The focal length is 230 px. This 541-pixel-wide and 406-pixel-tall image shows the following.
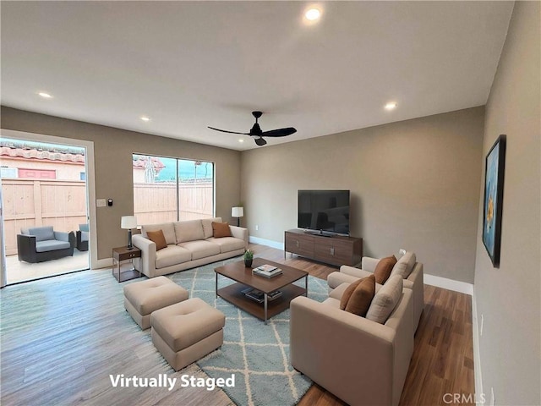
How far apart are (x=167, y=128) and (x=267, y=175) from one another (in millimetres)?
2637

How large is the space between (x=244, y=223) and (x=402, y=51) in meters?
5.64

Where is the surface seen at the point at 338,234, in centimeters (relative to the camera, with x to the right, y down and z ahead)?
(136, 63, 456)

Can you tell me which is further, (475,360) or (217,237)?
(217,237)

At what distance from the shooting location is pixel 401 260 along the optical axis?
239 centimetres

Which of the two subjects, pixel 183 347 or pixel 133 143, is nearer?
pixel 183 347

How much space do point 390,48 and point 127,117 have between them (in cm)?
389

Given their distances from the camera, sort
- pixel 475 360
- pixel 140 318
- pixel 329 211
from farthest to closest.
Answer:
pixel 329 211, pixel 140 318, pixel 475 360

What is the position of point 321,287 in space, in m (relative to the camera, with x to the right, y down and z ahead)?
(0.79, 1.30, 3.54)

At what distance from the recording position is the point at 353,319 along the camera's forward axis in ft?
5.10

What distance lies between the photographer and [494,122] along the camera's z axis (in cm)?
214

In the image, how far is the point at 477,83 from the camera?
249 cm

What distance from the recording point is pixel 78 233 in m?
5.04

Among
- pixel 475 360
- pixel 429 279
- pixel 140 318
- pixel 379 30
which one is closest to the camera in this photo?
pixel 379 30

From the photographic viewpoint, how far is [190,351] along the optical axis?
1.96 m

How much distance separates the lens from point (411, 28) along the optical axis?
166 cm

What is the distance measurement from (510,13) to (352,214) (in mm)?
3404

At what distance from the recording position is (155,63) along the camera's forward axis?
218 cm

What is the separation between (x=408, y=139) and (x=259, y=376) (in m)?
3.95

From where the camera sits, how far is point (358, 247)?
14.0ft

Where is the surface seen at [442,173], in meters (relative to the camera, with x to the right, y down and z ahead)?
(2.63, -0.45, 3.49)

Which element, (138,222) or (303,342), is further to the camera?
(138,222)

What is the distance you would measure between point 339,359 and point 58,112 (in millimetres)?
5001
